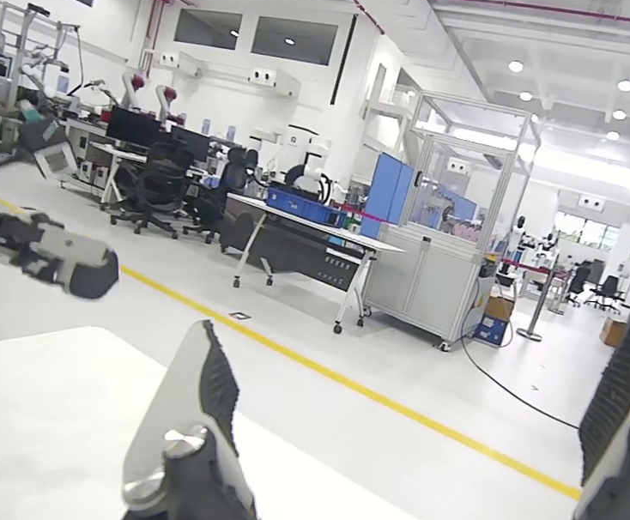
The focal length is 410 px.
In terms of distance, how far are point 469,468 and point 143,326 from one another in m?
2.087

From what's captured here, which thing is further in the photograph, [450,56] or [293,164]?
[450,56]

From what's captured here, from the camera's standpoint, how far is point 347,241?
349.2cm

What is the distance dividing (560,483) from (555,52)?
630.3 centimetres

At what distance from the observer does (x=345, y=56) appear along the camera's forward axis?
6982 millimetres

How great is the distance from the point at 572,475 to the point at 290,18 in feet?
24.799

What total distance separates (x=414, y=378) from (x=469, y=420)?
20.62 inches

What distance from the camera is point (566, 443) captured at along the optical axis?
2220mm

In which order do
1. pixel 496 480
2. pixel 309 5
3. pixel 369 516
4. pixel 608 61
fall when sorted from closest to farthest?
pixel 369 516 → pixel 496 480 → pixel 608 61 → pixel 309 5

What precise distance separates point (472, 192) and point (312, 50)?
455.2 cm

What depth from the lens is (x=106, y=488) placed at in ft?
1.609

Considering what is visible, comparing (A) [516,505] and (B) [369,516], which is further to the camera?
(A) [516,505]

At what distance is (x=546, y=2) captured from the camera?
4.789 meters

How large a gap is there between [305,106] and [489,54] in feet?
10.376

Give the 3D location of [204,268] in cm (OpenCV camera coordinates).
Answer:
(-104.2, 9.2, 425.2)

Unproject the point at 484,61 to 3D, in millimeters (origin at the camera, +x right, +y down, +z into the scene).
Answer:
(2854, -3374, 6782)

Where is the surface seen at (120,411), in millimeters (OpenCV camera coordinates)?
(-284, 224, 635)

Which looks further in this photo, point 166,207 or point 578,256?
point 578,256

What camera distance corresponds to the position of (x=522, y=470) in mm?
1876

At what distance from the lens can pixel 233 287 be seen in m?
3.834

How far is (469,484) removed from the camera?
1714 mm

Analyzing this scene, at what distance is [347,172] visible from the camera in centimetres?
719.2

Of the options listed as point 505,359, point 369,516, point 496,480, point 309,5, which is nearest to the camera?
point 369,516
